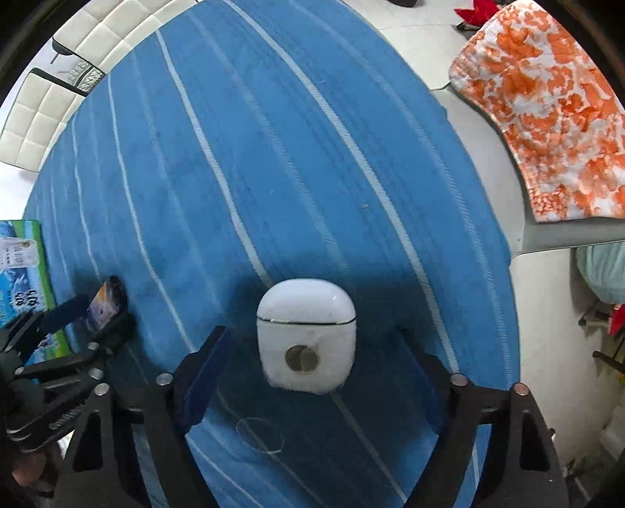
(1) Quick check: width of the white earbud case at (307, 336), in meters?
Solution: 0.038
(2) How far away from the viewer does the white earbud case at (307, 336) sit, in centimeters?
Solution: 8.7
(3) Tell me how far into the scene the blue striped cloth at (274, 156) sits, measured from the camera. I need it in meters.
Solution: 0.104
